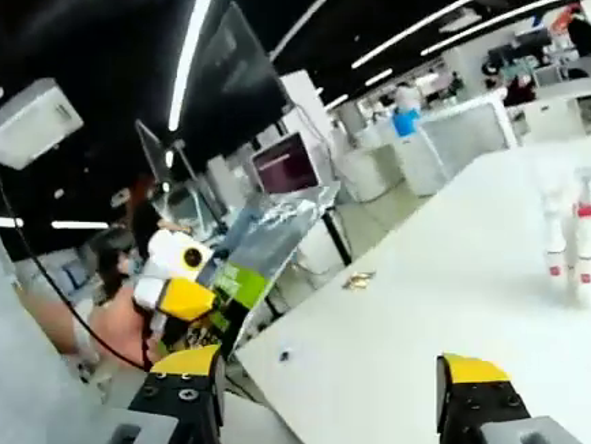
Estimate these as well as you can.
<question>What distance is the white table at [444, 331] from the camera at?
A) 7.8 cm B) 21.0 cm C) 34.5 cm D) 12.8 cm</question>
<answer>C)</answer>
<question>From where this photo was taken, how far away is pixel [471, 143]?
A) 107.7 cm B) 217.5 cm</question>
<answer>A)</answer>
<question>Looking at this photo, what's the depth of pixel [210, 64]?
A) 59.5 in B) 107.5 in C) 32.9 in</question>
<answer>C)</answer>
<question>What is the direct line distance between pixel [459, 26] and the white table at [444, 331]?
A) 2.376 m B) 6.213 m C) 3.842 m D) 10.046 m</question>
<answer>B)</answer>
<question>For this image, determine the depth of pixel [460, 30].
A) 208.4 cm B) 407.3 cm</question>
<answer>B)</answer>
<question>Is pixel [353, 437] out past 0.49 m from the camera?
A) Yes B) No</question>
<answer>B)</answer>
